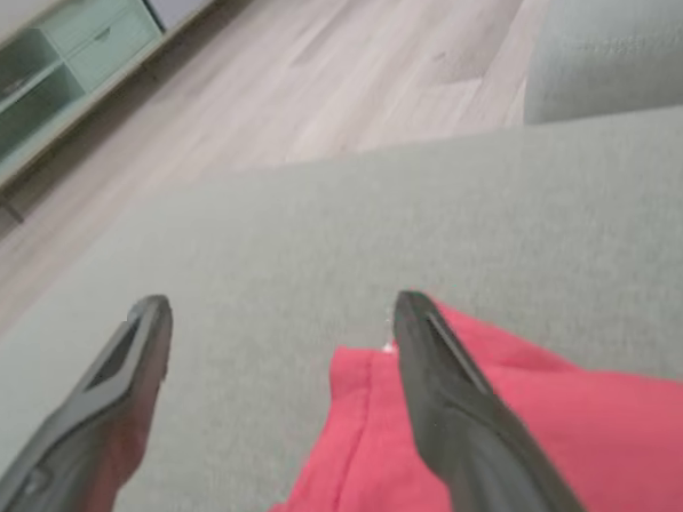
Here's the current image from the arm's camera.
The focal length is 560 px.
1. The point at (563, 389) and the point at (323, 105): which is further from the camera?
The point at (323, 105).
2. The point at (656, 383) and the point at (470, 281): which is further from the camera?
The point at (470, 281).
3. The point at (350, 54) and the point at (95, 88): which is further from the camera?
The point at (95, 88).
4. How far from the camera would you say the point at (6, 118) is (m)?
1.82m.
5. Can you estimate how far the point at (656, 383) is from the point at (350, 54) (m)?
1.65m.
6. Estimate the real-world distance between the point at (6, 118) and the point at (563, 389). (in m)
2.12m.
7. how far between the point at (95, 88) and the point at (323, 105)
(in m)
1.08m.
